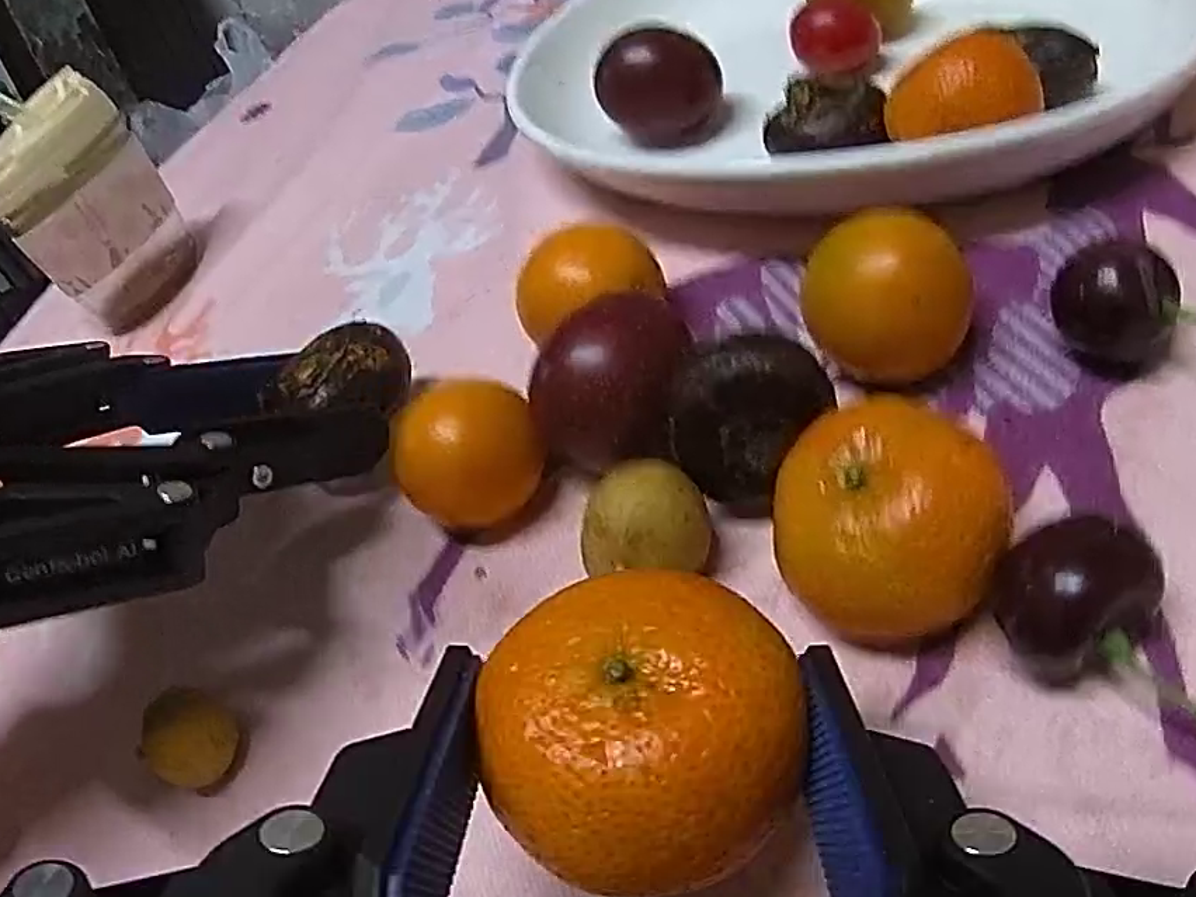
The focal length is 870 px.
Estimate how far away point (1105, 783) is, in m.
0.117
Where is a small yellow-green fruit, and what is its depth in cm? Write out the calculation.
Location: (645, 517)
Edge pixels: (582, 519), (711, 515)
Span in pixels = sqrt((711 - 582)^2 + (519 - 515)^2) = 129 px
Real span: about 2.5 cm
Distance from the camera = focal length * real span / span in pixels = 870 * 2.5 / 129 = 16.9 cm
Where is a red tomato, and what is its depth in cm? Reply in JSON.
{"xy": [834, 32], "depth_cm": 26.2}
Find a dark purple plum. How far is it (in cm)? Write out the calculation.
Location: (609, 376)
Edge pixels: (584, 472), (627, 291)
Span in pixels = sqrt((627 - 584)^2 + (472 - 291)^2) = 186 px
Real span: about 4.0 cm
Distance from the camera = focal length * real span / span in pixels = 870 * 4.0 / 186 = 18.7 cm
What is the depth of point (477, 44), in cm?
45.0
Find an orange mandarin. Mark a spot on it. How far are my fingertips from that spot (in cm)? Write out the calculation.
Where the fingertips would meet: at (648, 689), depth: about 12.9 cm
Orange mandarin: at (640, 734), depth: about 9.8 cm
Ahead = object depth - fingertip depth = 9.8 - 12.9 = -3.1 cm
Right of the fingertips: about -0.1 cm
Down from the fingertips: about -0.3 cm
Total distance = sqrt(ahead^2 + right^2 + down^2) = sqrt((-3.1)^2 + (-0.1)^2 + (-0.3)^2) = 3.1 cm
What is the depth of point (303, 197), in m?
0.384
